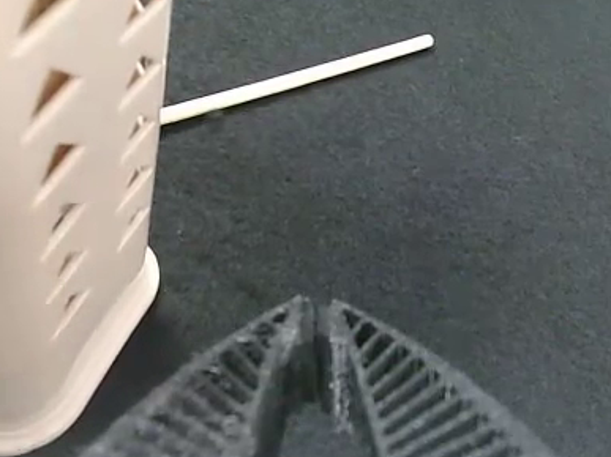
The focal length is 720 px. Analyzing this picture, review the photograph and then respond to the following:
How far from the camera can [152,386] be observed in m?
0.198

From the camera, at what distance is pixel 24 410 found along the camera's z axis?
171mm

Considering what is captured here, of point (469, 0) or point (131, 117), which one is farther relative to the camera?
point (469, 0)

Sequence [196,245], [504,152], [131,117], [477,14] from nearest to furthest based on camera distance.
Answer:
[131,117], [196,245], [504,152], [477,14]

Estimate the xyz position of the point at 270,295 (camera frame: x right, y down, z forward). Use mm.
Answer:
(-10, 20, 220)

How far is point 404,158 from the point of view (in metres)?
0.268

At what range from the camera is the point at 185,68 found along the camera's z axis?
27.0 centimetres

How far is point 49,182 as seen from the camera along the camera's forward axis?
0.397ft

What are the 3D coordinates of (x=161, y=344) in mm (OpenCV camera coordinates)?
(-39, 32, 205)

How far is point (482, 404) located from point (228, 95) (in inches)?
7.39

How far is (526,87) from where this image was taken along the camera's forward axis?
0.310 metres

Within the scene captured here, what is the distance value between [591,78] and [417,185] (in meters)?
0.126

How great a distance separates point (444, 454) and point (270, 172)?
0.542 ft

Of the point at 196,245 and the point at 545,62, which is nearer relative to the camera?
the point at 196,245

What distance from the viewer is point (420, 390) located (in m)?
0.107

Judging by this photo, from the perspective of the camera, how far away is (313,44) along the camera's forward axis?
0.295 metres

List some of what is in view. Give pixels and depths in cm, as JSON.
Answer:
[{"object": "basket wall", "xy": [10, 111], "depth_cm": 9.9}, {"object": "pale chopstick", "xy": [296, 78], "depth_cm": 28.0}]

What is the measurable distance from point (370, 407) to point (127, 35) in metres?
0.074
